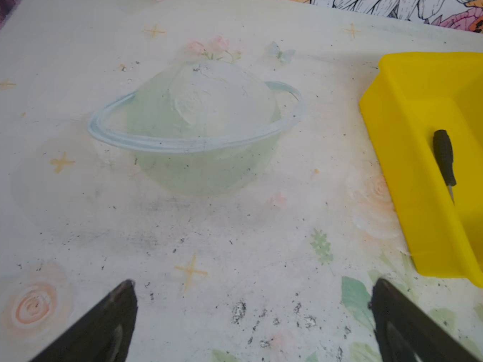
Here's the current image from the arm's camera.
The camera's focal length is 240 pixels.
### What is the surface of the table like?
It is scuffed and speckled with dark marks, over faded printed shapes.

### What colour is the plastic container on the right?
Bright yellow.

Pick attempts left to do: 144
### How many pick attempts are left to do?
There are 144 pick attempts left to do.

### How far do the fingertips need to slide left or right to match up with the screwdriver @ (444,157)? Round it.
Should be 25 centimetres to the right.

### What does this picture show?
A worn, pale tabletop with faded printed designs is seen from above, with a plastic container holding a small tool at the right and dark gripper fingers at the bottom edge.

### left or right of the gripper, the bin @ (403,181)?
That's right.

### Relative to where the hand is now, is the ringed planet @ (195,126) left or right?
Confirmed: left.

